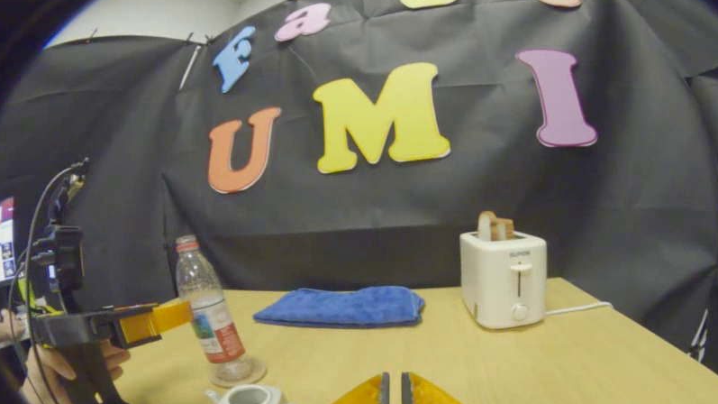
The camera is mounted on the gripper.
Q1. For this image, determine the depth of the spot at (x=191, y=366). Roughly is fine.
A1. Approximately 38 centimeters

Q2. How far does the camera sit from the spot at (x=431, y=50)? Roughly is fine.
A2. Approximately 76 centimeters

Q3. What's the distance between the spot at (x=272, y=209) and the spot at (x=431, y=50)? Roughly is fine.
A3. Approximately 74 centimeters

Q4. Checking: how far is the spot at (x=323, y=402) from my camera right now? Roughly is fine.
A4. Approximately 28 centimeters

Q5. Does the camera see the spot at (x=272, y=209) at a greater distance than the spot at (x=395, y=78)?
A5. Yes

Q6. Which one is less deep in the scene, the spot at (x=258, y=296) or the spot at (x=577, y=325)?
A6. The spot at (x=577, y=325)

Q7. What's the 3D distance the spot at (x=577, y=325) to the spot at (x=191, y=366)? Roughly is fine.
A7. Approximately 69 centimeters

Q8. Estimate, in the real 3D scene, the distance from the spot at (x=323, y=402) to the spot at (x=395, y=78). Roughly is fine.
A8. Approximately 87 centimeters

